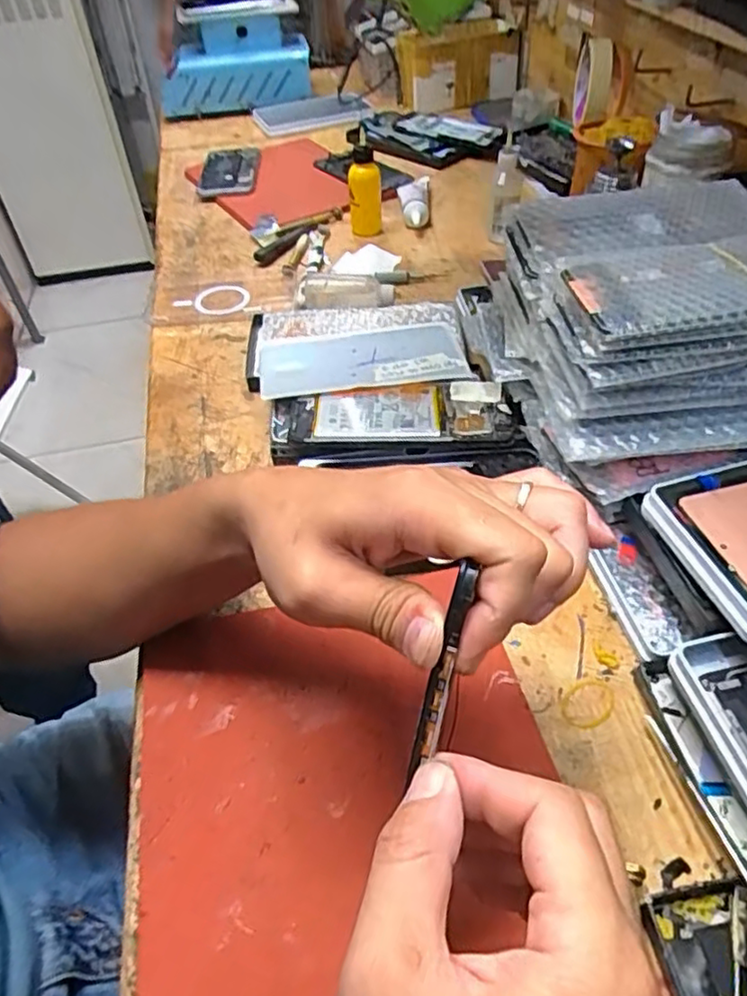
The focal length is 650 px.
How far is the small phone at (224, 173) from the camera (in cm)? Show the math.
Edges: (200, 173), (257, 173)
Actual size parallel to the image plane: about 7.6 cm
Size in pixels = 257 - 200 = 57 px
Distance from the camera = focal length * actual size / size in pixels = 650 * 7.6 / 57 = 86.7 cm
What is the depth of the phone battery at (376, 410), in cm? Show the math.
Edges: (314, 416), (440, 412)
Actual size parallel to the image plane: about 9.8 cm
Size in pixels = sqrt((440 - 314)^2 + (416 - 412)^2) = 126 px
Distance from the camera = focal length * actual size / size in pixels = 650 * 9.8 / 126 = 50.6 cm
